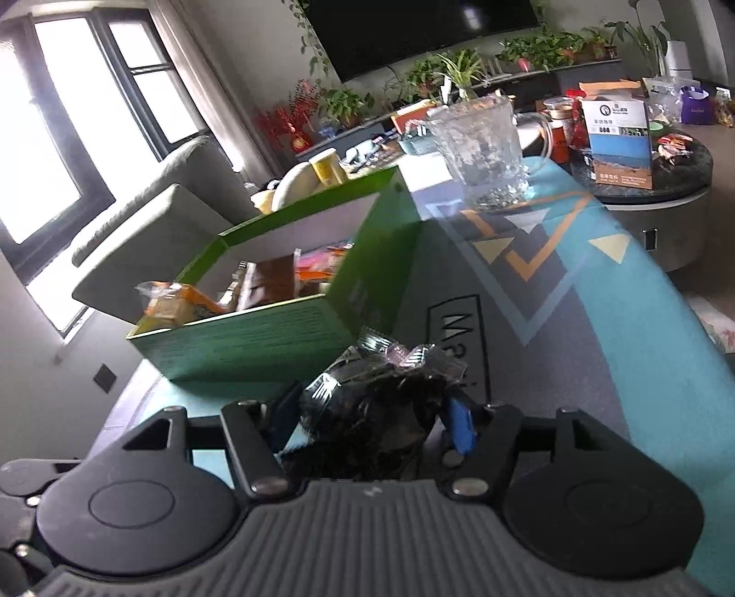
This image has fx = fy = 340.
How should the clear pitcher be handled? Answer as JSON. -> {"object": "clear pitcher", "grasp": "by the handle", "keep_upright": true, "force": "gentle"}
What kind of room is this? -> A living room
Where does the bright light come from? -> Windows on the left
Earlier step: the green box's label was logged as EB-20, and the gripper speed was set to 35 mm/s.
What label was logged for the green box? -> The label logged for the green box was EB-20.
Along the viewing direction, how far away is the round side table near (653, 193)? Round it. -> About 49 centimetres
What's the spatial distance between the grey sofa near (152, 225) and the surface at (208, 157)? Round it. -> About 20 centimetres
